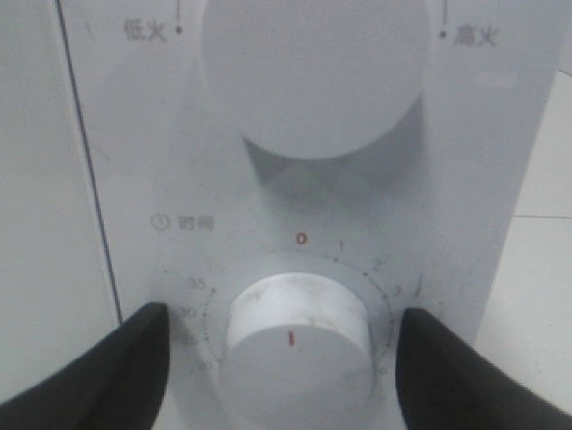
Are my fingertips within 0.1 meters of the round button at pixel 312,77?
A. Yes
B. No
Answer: A
